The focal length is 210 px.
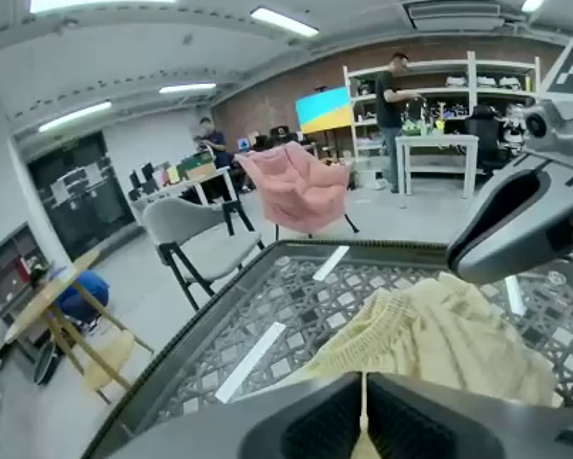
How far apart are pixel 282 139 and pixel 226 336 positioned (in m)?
3.309

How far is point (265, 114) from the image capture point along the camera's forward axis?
5.326 metres

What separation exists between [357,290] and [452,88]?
144.53 inches

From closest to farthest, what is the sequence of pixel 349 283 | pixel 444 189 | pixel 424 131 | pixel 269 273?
pixel 349 283, pixel 269 273, pixel 424 131, pixel 444 189

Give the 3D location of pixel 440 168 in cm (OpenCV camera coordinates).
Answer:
(239.4, -111.7, 289.9)

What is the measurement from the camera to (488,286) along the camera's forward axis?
0.203 metres

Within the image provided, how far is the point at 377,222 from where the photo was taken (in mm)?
2010

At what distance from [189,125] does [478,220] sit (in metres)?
6.927

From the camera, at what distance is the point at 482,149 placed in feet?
6.752

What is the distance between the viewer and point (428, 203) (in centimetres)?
212.2

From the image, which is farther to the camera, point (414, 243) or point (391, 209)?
point (391, 209)

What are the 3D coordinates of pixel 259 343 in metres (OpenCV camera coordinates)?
(-0.042, 0.145, 0.262)

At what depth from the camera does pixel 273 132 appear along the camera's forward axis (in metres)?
3.376

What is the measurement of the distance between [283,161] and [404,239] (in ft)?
4.188

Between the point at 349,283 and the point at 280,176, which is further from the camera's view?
the point at 280,176

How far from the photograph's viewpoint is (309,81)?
168.42 inches

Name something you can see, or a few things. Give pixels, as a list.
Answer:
- pants (452, 333)

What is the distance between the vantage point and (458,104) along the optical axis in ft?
8.001
